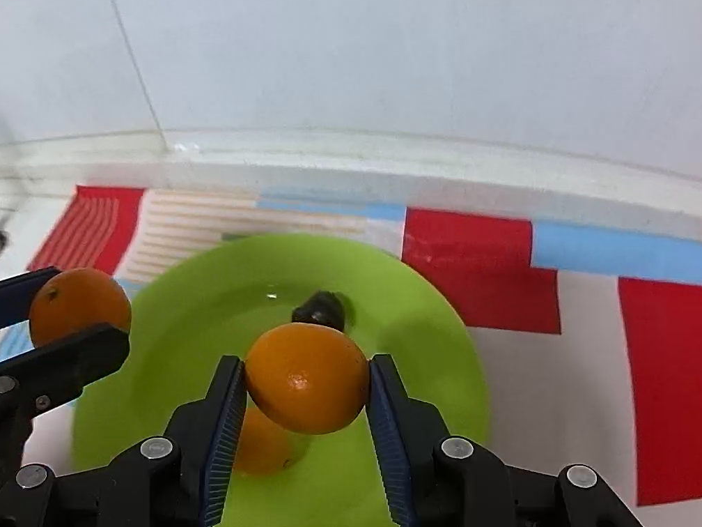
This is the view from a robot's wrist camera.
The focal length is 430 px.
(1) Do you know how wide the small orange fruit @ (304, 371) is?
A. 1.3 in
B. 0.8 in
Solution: A. 1.3 in
